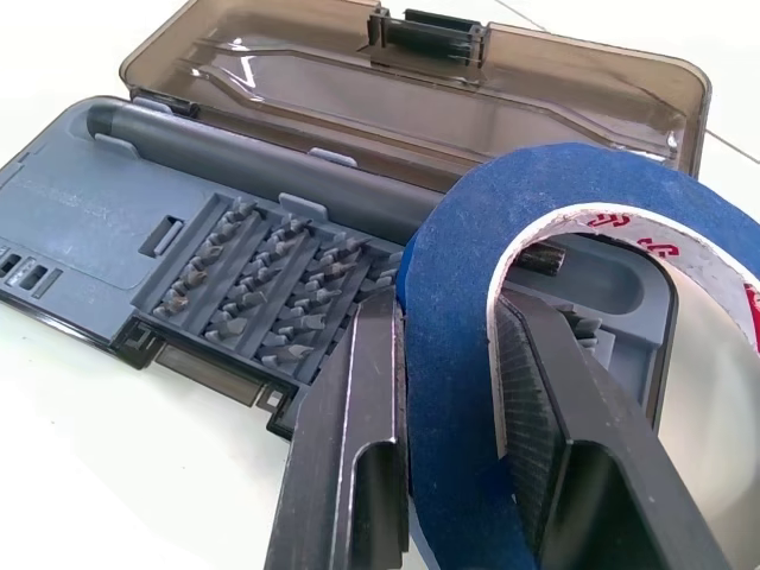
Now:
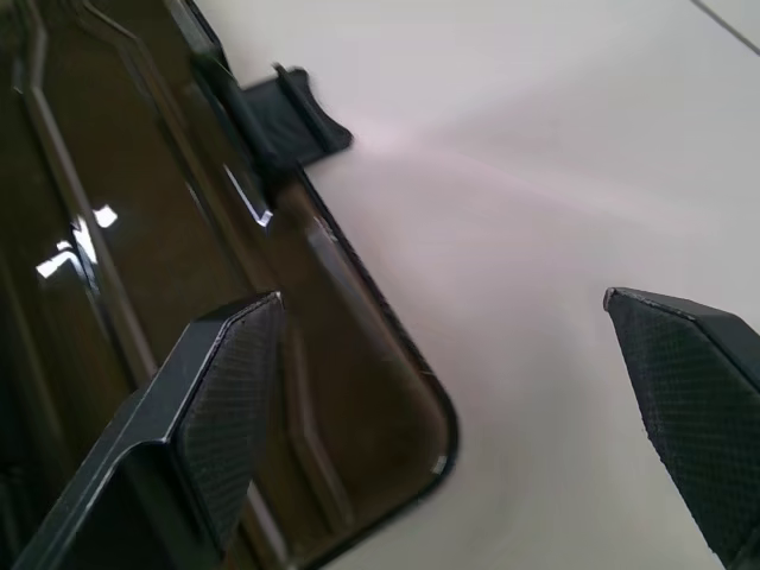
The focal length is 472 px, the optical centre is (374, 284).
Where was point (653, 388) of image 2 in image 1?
on the gripper
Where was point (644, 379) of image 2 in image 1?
on the gripper
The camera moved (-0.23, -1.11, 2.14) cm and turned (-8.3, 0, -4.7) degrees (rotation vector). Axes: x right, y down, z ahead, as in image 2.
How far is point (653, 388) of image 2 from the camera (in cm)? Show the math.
Same point in image 1: it moves with the camera, so can't triangulate
Estimated depth ≈ 8.4 cm
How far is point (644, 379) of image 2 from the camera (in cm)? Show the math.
Same point in image 1: it moves with the camera, so can't triangulate
Estimated depth ≈ 8.7 cm
